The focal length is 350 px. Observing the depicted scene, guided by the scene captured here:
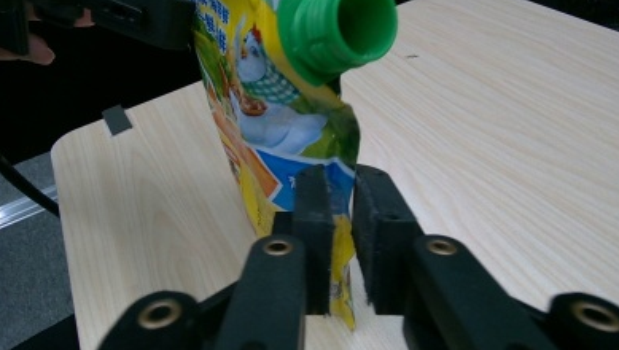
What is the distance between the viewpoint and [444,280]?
0.199 feet

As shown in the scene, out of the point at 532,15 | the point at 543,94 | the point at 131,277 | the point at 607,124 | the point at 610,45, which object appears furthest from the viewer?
the point at 532,15

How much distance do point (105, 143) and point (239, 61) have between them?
287mm

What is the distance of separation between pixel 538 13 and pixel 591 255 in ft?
1.147

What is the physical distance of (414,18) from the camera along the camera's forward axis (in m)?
0.452

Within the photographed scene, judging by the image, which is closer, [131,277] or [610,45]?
[131,277]

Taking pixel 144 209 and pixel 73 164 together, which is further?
pixel 73 164

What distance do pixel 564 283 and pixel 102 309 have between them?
0.975ft

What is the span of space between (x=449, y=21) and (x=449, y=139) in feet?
0.724

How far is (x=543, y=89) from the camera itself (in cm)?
33.7

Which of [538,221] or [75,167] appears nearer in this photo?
[538,221]

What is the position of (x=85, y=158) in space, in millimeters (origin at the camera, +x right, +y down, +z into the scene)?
(-212, -16, 324)

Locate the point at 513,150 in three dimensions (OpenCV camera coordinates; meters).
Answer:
(0.171, -0.021, 0.290)

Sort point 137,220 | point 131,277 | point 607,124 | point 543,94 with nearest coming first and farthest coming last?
point 131,277 < point 137,220 < point 607,124 < point 543,94

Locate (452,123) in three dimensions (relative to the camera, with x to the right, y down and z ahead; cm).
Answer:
(13.1, -4.7, 31.6)

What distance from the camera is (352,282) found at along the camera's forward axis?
22.7cm

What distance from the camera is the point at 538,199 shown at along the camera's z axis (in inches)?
10.11

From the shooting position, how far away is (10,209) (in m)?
1.129

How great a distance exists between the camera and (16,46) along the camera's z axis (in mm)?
158

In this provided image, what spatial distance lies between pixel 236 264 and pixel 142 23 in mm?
160

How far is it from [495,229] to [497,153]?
0.253 feet

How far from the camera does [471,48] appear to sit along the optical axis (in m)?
0.395

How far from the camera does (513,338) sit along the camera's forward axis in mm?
48
